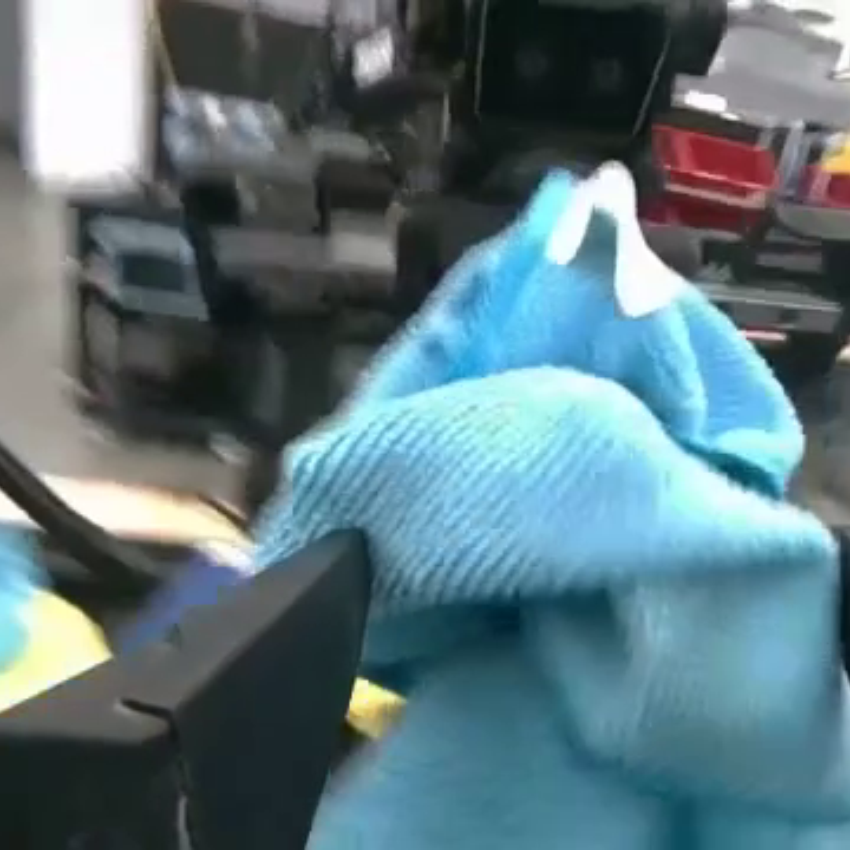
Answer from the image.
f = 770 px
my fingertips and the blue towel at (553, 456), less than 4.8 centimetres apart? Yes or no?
Yes.

